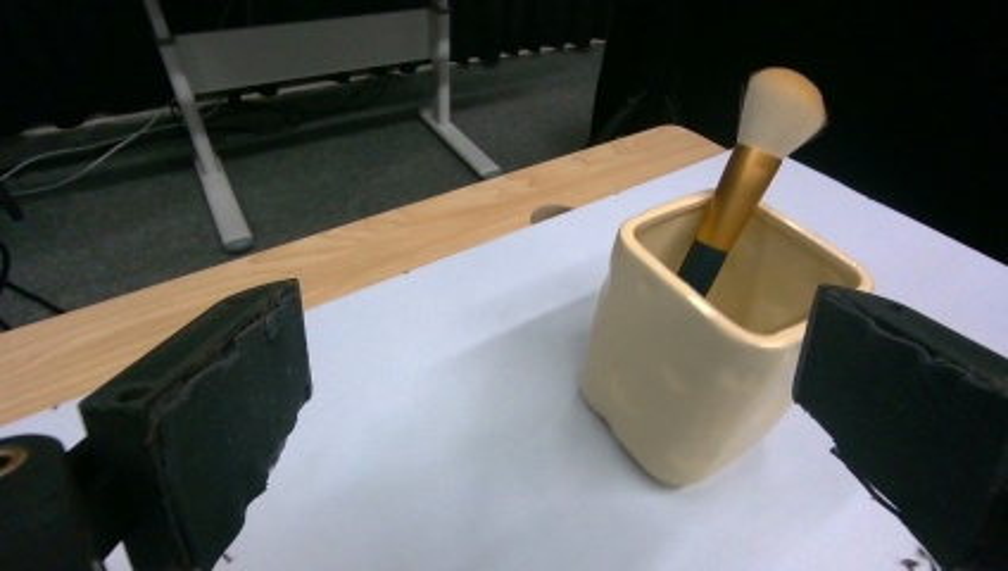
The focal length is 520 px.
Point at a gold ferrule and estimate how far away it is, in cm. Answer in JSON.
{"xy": [754, 165], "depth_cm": 22.2}
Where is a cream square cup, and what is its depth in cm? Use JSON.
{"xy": [688, 374], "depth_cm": 20.0}
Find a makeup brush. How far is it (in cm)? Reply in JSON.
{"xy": [783, 120], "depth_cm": 21.1}
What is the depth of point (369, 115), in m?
1.89
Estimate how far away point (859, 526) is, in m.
0.24
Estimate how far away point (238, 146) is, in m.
1.68
